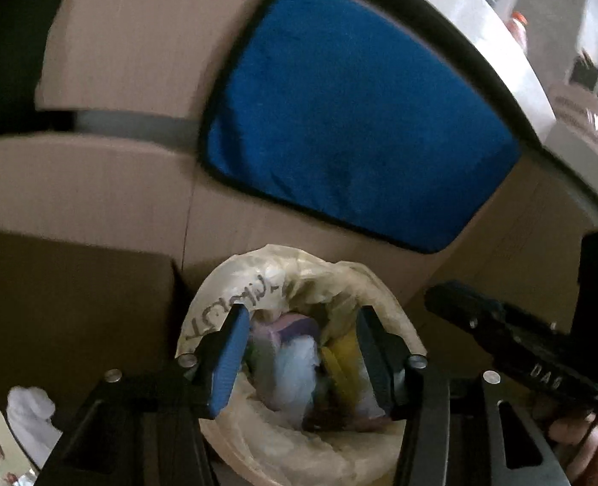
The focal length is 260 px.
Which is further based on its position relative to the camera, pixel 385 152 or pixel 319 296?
pixel 319 296

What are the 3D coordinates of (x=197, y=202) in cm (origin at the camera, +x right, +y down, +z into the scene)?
(-9.0, -3.6, 22.0)

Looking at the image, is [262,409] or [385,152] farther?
[385,152]

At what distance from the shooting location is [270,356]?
283 mm

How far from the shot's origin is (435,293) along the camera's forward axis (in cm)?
14.7

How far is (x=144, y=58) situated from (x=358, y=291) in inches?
12.19

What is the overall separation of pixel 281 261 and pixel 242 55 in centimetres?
19.3

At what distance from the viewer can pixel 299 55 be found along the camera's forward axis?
14.6 centimetres

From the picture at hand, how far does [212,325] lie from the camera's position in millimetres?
189

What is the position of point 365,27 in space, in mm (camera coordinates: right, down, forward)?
(48, -156, 138)

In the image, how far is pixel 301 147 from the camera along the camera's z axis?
0.199 metres

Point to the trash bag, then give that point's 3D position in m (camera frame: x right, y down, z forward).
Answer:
[301, 435], at (0.001, 0.136, 0.149)

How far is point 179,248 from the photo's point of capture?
25.0 centimetres

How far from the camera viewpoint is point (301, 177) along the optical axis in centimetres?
22.0

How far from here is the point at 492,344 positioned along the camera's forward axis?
0.105 metres

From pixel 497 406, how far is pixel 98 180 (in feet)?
0.924

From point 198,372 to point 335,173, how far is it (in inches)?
7.69

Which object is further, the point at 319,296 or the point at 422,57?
the point at 319,296
